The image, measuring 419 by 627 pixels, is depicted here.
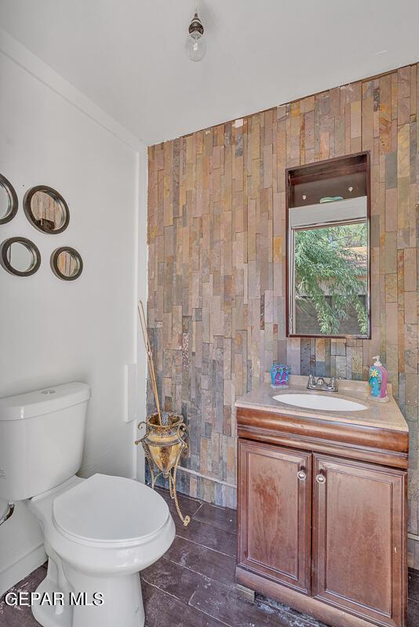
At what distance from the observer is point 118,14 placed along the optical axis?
136 cm

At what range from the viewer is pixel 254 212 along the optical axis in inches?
78.3

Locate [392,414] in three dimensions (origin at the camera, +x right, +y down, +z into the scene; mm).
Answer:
(740, 410, 1270)

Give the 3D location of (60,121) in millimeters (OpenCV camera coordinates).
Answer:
(-832, -1068, 1749)

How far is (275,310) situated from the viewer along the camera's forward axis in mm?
1915

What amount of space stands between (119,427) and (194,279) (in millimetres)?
1148

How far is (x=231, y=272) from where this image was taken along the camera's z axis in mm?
2059

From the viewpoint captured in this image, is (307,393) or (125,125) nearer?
(307,393)

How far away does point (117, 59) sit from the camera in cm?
161

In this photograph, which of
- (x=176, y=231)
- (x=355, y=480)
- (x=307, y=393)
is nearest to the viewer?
(x=355, y=480)

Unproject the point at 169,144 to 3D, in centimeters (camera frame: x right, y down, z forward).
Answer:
(-30, -126, 233)

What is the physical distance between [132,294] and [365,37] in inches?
75.8

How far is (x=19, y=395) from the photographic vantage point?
4.82 ft

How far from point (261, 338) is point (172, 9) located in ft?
5.39

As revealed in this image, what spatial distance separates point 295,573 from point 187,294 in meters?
1.60

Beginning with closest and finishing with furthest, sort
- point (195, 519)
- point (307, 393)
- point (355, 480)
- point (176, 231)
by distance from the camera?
point (355, 480), point (307, 393), point (195, 519), point (176, 231)

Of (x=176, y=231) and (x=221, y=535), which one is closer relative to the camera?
(x=221, y=535)

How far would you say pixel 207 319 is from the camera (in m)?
2.14

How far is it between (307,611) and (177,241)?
2.10 metres

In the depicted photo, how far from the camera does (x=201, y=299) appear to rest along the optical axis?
2166 mm

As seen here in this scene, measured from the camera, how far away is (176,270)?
2270 mm

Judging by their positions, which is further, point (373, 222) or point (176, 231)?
point (176, 231)

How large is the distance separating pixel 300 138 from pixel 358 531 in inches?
78.3
